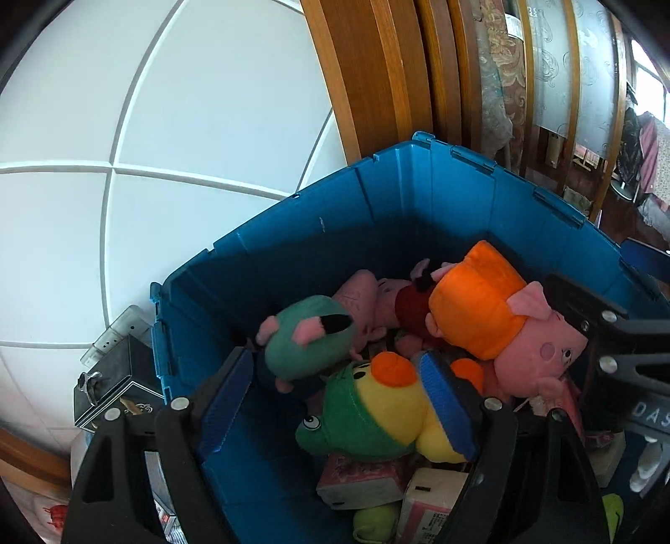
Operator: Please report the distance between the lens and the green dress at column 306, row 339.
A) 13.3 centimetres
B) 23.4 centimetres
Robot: B
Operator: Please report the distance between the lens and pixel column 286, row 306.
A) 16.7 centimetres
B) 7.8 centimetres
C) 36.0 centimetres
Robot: C
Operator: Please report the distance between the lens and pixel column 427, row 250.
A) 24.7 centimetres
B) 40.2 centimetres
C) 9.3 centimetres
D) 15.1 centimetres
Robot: B
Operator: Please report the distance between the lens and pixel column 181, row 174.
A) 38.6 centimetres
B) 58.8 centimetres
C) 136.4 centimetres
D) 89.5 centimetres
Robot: A
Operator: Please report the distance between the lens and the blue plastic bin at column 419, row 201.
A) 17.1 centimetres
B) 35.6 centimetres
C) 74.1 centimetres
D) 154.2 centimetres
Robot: B
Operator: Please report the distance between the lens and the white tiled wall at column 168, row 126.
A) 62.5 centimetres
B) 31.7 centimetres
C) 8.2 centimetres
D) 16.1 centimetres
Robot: B
